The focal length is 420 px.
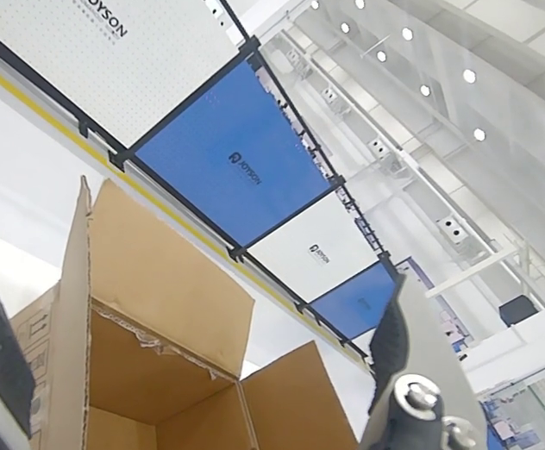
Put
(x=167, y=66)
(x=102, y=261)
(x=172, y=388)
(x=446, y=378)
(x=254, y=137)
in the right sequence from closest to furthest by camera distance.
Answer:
(x=446, y=378), (x=102, y=261), (x=172, y=388), (x=167, y=66), (x=254, y=137)

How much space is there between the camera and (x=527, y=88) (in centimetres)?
569.6

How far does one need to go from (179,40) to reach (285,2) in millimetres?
4562

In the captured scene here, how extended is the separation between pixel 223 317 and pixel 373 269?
3885 mm

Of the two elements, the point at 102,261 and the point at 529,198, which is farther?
the point at 529,198

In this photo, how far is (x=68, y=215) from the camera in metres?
1.78

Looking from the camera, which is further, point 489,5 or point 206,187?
point 489,5

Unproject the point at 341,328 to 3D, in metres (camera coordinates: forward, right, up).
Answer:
(4.793, 0.772, -1.176)

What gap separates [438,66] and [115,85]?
5608 mm

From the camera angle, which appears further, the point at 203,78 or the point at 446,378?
the point at 203,78

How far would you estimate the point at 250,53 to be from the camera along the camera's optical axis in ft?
8.28

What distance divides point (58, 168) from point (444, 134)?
6.59 metres

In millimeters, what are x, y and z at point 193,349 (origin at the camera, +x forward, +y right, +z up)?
(488, -94, -153)

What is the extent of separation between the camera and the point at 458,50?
20.416ft

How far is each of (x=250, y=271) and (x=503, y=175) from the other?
4.72m

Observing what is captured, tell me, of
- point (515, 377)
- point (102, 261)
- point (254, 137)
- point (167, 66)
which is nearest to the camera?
point (102, 261)

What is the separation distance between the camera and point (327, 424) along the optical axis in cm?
45.8

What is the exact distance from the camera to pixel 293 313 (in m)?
4.21

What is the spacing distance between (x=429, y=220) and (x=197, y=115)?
5120mm

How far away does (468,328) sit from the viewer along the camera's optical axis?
247.07 inches

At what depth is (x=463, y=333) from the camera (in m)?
6.26

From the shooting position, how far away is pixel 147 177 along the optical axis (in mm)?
2840

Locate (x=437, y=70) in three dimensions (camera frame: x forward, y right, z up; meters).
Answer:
(6.710, 2.373, 2.253)
